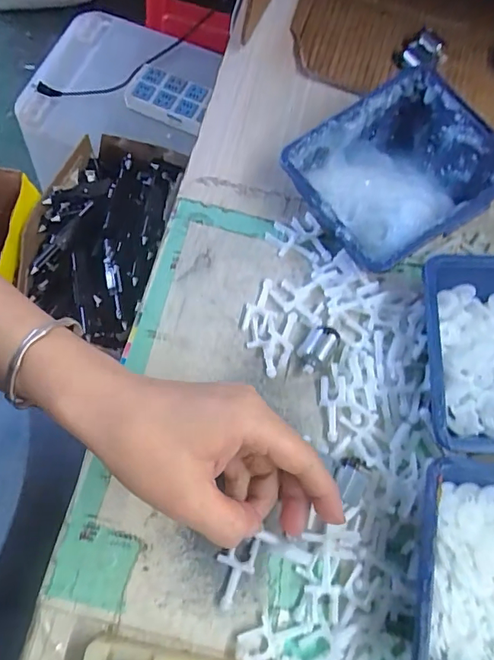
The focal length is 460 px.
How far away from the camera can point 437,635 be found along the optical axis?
9.26 inches

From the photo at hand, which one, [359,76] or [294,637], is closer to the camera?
[294,637]

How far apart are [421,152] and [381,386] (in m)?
0.184

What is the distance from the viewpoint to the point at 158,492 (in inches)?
7.59

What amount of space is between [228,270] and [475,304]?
0.167 metres

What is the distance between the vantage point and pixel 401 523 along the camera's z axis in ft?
0.890

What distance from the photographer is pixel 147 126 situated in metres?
0.880

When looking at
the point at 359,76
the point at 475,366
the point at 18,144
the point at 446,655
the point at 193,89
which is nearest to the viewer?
the point at 446,655

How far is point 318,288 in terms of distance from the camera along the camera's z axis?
1.085 feet

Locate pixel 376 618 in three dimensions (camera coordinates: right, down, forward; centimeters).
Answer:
(7.3, 16.2, 25.1)

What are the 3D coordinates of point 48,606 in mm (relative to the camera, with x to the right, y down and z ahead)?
(-109, 151, 239)

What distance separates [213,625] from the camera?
0.245 metres

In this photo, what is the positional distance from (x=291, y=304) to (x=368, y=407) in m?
0.085

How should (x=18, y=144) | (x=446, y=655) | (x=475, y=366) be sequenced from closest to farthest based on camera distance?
(x=446, y=655) < (x=475, y=366) < (x=18, y=144)

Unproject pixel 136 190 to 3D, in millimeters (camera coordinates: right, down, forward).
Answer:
(-163, -202, 695)

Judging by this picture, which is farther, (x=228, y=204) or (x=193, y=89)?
(x=193, y=89)

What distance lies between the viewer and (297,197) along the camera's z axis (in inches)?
14.44

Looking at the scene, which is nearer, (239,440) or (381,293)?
(239,440)

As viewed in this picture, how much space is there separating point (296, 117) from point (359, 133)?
0.269ft

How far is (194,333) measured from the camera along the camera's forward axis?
1.019 feet

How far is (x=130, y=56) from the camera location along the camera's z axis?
37.48 inches

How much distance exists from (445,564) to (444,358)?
12.2 centimetres

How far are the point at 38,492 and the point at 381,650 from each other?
1.016 ft
